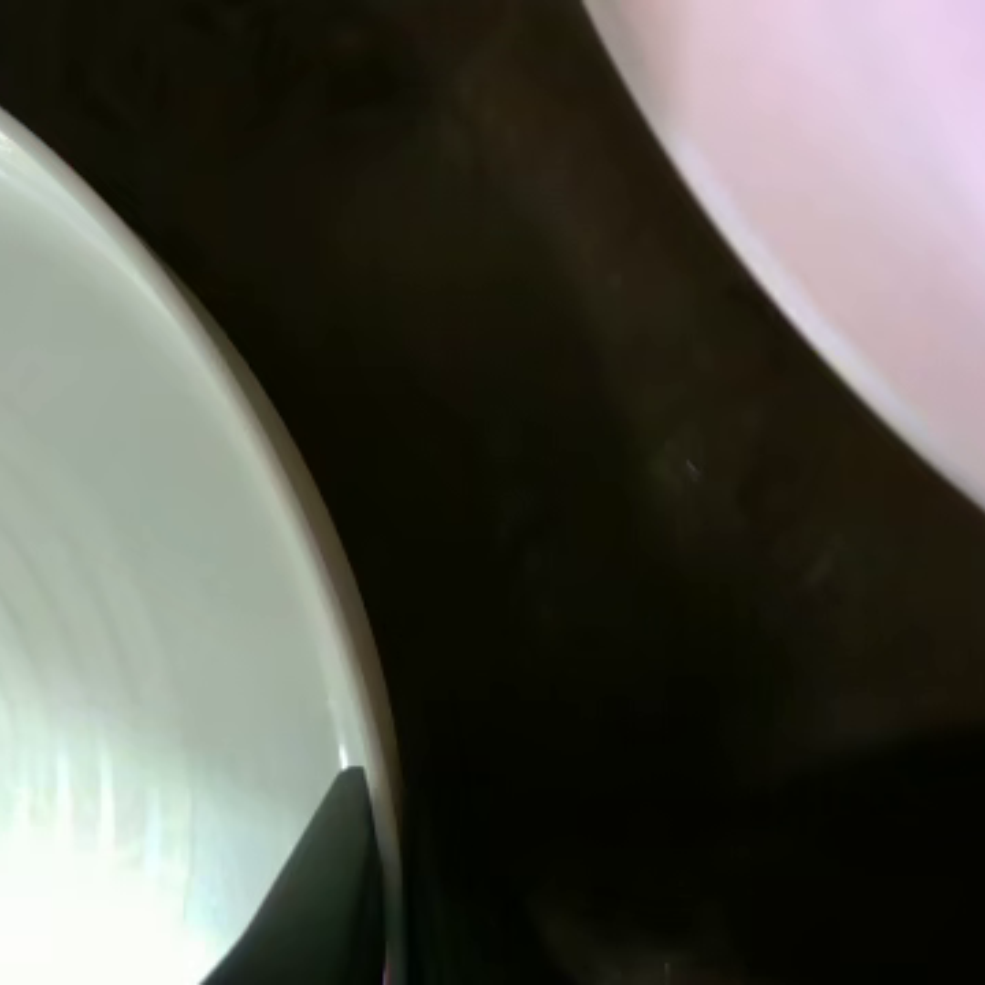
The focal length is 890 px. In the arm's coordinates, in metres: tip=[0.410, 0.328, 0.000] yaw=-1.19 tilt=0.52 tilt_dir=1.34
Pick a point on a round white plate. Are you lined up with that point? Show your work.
Round white plate: at (39, 688)
Going straight down, the gripper lands at: (409, 797)
Offset right in the image ≈ -0.056 m
Offset up in the image ≈ 0.004 m
Image right, in the arm's axes = (cos(yaw), sin(yaw)) = (cos(-1.19), sin(-1.19)) = (0.372, -0.928)
Image up, in the arm's axes = (-sin(yaw), cos(yaw)) = (0.928, 0.372)
Move = offset right · image right + offset up · image up = -0.056 · (0.372, -0.928) + 0.004 · (0.928, 0.372) = (-0.017, 0.053) m
Goal = tip + move = (0.410, 0.328) + (-0.017, 0.053) = (0.393, 0.381) m
Distance to move = √((-0.017)² + 0.053²) = 0.056 m
Lined up (within 0.02 m)? 0.056 ≥ 0.02, so no
